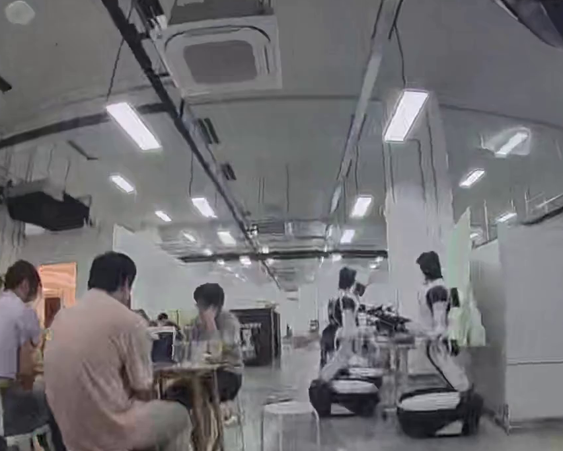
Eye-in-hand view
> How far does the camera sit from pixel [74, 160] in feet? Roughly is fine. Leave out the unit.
23
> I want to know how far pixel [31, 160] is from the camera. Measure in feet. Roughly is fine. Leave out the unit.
22
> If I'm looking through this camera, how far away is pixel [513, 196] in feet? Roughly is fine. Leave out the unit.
23
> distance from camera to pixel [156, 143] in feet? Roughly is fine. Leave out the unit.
16
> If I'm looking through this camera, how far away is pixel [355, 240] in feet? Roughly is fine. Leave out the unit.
26
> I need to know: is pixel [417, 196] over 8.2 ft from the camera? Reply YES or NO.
YES
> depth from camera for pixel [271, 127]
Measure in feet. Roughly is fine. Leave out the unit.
24
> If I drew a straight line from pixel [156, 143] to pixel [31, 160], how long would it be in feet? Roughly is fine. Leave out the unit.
12
